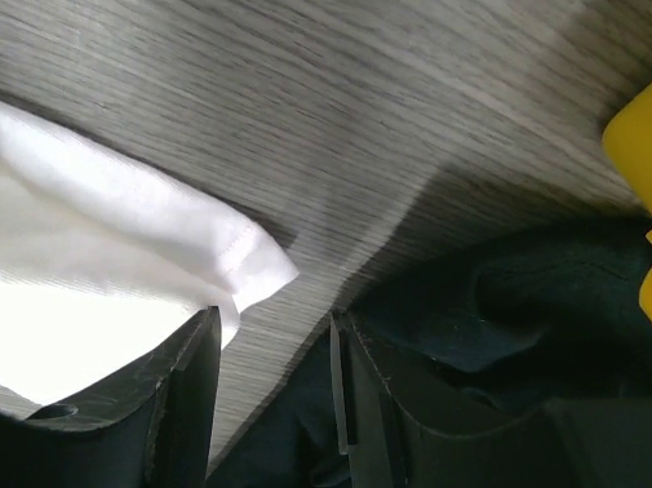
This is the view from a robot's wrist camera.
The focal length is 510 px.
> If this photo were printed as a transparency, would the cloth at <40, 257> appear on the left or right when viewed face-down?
right
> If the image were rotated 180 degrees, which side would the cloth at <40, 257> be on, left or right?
right
